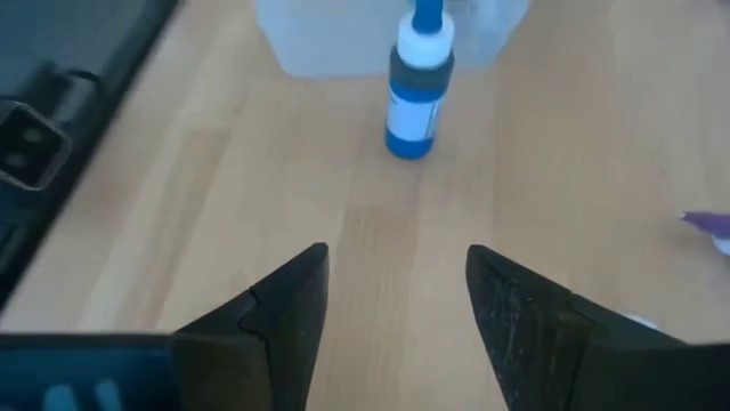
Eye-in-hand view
<question>how much do we shift the wrist sideways to center the fingers on the blue-capped bottle
I need it in cm.</question>
<answer>1.8 cm right</answer>
<question>Report the distance the blue-capped bottle lies ahead of the fingertips along the gripper's heading. I need it in cm.</question>
<answer>about 10.0 cm</answer>
